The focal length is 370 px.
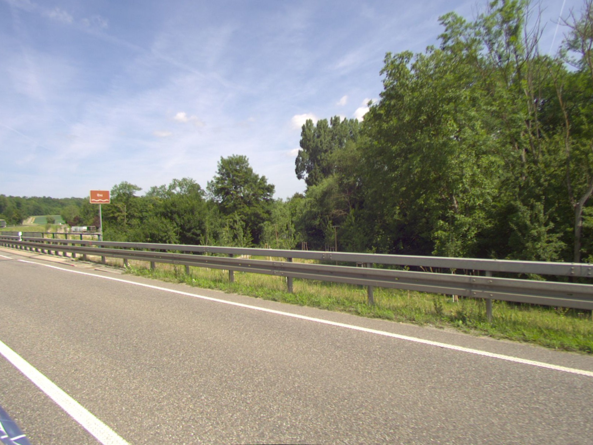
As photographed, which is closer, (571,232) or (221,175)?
(571,232)

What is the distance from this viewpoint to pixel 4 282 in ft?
32.8

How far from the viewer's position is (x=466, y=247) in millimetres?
28030

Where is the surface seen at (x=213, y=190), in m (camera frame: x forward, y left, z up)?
(63.40, 14.41, 5.45)

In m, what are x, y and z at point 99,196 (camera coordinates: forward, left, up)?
(17.22, 9.40, 1.21)

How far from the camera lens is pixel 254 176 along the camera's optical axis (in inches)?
2632

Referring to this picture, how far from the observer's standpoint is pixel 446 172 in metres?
25.1

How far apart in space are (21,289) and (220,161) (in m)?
57.5

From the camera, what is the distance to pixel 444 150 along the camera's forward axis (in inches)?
862

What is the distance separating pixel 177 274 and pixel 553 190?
21314mm

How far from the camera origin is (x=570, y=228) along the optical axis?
66.9ft

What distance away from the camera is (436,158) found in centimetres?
2249

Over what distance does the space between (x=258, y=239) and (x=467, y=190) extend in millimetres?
47834

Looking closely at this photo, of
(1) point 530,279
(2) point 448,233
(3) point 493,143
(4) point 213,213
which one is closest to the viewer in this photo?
(1) point 530,279

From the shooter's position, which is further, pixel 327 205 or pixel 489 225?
pixel 327 205

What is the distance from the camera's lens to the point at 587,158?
816 inches

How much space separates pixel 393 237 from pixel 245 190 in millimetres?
29806

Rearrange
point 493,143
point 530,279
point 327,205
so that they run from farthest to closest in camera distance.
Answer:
point 327,205
point 493,143
point 530,279

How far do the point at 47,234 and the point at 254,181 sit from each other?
44324mm

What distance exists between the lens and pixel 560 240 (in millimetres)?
19439

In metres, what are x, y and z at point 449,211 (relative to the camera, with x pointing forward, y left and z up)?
(28.69, -11.58, 0.85)

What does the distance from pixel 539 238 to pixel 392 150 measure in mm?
11175

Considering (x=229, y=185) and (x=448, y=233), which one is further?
(x=229, y=185)
